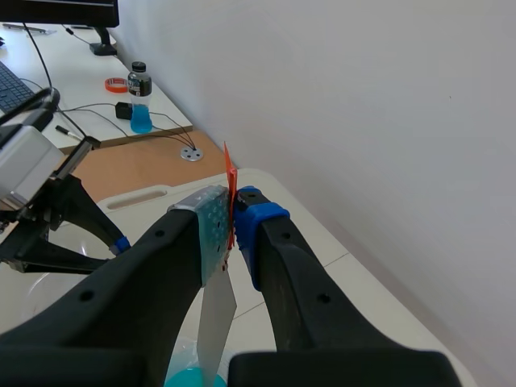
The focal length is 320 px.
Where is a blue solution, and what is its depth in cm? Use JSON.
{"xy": [140, 120], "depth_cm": 103.0}
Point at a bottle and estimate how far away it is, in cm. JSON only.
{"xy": [139, 80], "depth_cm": 91.8}
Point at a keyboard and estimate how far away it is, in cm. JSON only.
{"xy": [14, 92], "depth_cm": 103.2}
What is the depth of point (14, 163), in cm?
16.8
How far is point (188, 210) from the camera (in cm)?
10.1
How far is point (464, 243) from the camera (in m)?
0.531
